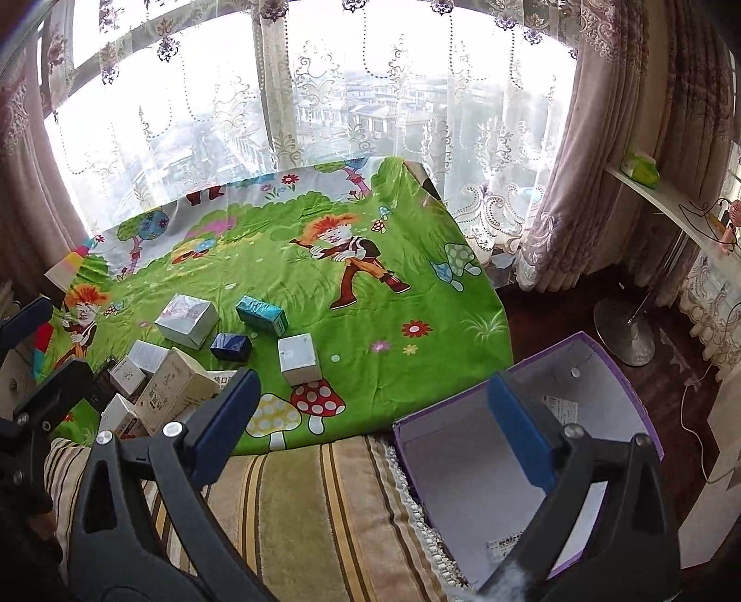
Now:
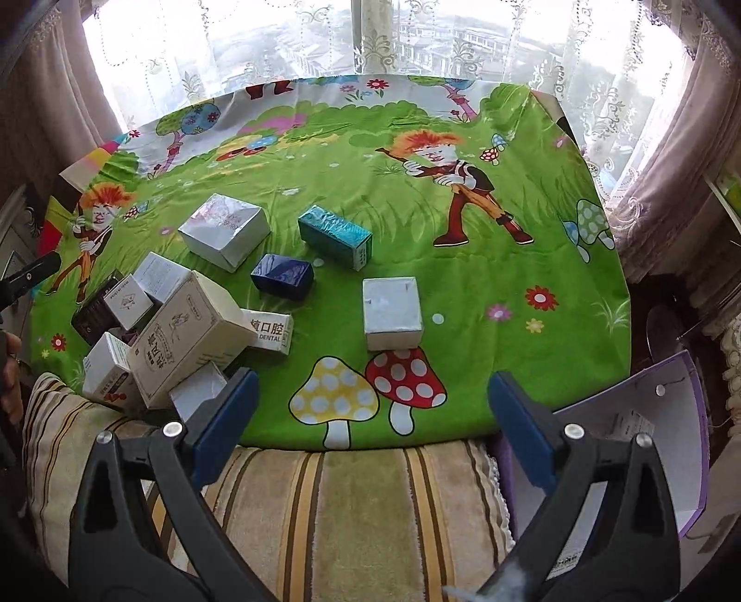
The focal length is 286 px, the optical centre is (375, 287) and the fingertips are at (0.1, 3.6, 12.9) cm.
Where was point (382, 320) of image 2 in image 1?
[291, 363]
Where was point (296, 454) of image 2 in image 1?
[248, 457]
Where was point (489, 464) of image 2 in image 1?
[385, 448]
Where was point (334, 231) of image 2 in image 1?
[259, 312]
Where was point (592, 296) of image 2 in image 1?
[461, 316]
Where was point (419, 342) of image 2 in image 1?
[322, 375]
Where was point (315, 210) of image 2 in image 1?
[246, 299]
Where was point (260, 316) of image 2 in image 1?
[220, 373]
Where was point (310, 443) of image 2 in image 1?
[261, 448]
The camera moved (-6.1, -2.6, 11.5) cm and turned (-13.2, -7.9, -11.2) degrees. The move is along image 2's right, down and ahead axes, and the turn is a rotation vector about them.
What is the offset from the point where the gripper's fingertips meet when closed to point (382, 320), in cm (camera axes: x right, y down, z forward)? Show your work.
Match in image 1: (291, 363)
Lens distortion: too large to triangulate
Estimated depth ≈ 19.2 cm
Right of the camera = (x − centre x) × depth ÷ focal length = (382 − 375) × 19.2 ÷ 286 = 0.5 cm
Down from the camera = (y − centre y) × depth ÷ focal length = (320 − 287) × 19.2 ÷ 286 = 2.2 cm
From the fingertips = (right, down, depth) − fingertips = (0.5, 2.2, 19.2) − (0.1, 3.6, 12.9) = (0.4, -1.4, 6.3) cm
Would closing now pinch that exact spot? no
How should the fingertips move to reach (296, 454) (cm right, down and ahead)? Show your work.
Match in image 1: (248, 457)
Lens distortion: too large to triangulate
Estimated depth ≈ 16.4 cm
Right of the camera ≈ -5.3 cm
Down from the camera ≈ 11.3 cm
From the fingertips = (right, down, depth) − fingertips = (-5.3, 11.3, 16.4) − (0.1, 3.6, 12.9) = (-5.4, 7.7, 3.5) cm
Would closing now pinch that exact spot? no
